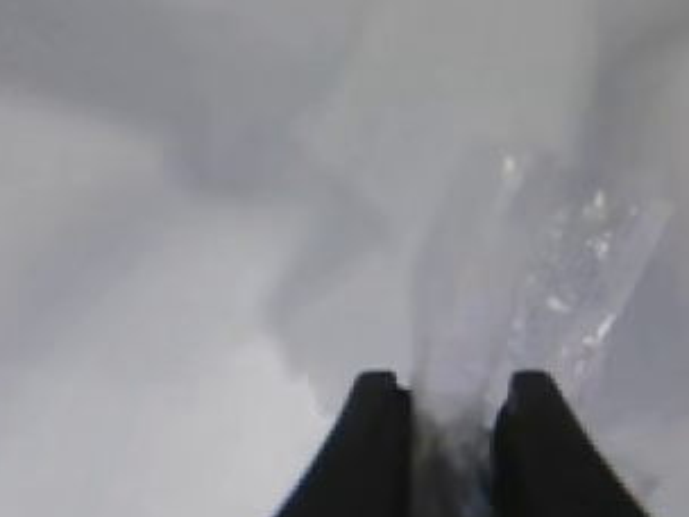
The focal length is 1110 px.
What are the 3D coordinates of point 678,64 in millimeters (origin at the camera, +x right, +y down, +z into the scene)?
(52, -30, 166)

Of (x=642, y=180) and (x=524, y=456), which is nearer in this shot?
(x=524, y=456)

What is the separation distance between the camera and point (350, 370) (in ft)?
0.59

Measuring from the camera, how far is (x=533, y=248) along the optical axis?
0.17 metres

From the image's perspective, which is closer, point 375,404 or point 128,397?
point 375,404

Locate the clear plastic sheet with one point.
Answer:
[551, 264]

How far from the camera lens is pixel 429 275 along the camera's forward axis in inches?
6.90

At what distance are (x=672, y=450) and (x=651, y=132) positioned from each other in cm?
5.4

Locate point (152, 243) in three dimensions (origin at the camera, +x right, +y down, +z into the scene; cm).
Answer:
(-2.9, -0.2, 17.4)

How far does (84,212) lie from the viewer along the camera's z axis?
17.3 centimetres

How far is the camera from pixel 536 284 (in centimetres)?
17.6

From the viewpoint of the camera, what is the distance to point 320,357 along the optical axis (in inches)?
7.04

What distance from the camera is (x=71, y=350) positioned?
7.02 inches

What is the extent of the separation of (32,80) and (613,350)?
3.88 inches

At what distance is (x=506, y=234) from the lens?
0.17 metres

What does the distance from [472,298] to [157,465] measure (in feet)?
0.18

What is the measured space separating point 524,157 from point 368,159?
0.02 metres
